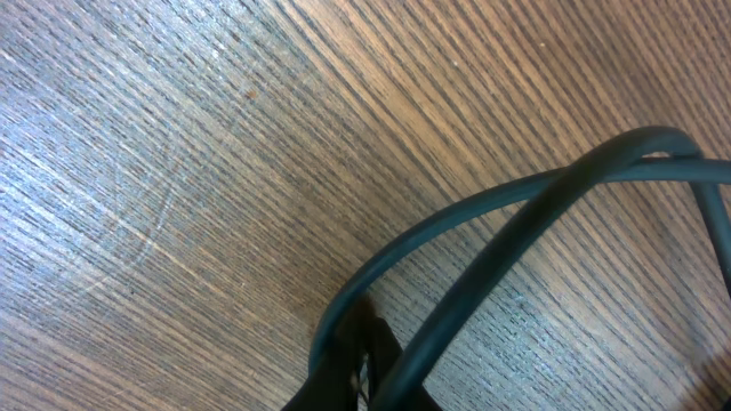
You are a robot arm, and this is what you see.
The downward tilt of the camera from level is 75 deg.
